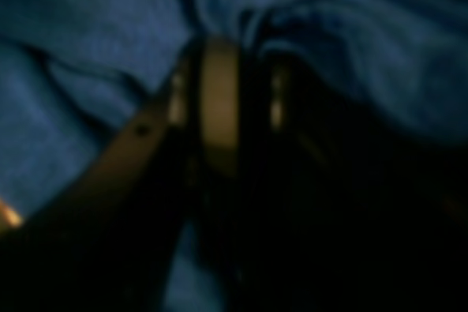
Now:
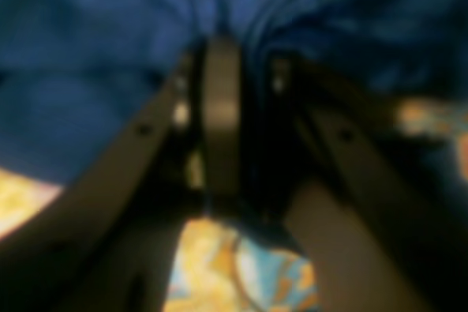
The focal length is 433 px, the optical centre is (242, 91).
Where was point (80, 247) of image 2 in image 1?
on the gripper
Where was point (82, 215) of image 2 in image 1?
on the gripper
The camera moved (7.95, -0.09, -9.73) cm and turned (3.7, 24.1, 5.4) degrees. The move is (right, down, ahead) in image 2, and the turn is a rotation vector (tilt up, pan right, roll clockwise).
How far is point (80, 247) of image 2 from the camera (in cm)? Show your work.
Same point in image 1: it moves with the camera, so can't triangulate
Estimated depth ≈ 5.6 cm
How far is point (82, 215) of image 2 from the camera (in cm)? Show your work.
Same point in image 1: it moves with the camera, so can't triangulate
Estimated depth ≈ 6.2 cm
